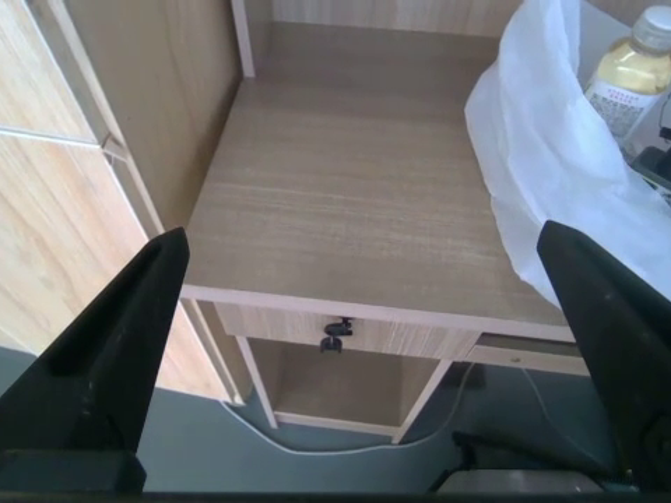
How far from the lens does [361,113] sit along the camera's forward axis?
0.587 metres

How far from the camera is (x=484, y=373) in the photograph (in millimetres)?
1145

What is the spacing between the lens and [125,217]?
463 millimetres

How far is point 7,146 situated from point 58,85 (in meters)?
0.115

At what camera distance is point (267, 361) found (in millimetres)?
796

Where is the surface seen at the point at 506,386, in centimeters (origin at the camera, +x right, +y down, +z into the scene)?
(40.6, 32.4, 112.6)

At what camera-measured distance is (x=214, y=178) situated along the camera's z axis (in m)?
0.513

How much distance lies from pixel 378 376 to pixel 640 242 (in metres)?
0.682

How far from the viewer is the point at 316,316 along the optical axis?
479 millimetres

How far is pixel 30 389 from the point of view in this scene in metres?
0.075

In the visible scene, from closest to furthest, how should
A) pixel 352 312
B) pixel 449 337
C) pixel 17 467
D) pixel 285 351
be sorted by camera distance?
pixel 17 467, pixel 352 312, pixel 449 337, pixel 285 351

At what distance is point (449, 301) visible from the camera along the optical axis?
43.9 cm

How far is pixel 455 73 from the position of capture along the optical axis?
2.130 feet

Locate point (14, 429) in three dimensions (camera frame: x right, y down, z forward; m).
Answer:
(-0.049, 0.027, 0.069)

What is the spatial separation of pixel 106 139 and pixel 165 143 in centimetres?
9.1

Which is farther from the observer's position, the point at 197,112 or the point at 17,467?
the point at 197,112

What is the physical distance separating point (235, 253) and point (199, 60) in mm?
228

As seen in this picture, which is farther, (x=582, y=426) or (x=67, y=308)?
(x=582, y=426)

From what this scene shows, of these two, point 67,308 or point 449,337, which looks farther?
point 67,308

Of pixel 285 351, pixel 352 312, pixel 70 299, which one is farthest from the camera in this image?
pixel 285 351

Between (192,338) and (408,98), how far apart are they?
1.546 ft

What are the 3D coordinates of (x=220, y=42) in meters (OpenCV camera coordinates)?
(-0.139, -0.249, 0.553)

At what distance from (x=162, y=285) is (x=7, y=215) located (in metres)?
0.516
